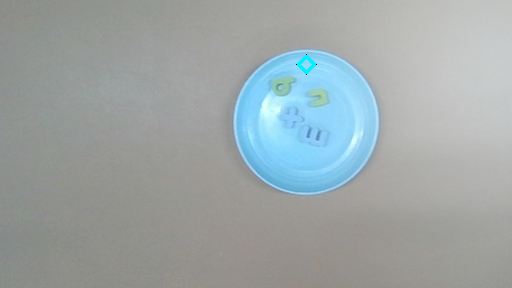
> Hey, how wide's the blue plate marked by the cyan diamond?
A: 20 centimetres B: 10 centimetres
A
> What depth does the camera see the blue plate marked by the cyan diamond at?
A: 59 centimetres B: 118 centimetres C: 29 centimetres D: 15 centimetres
A
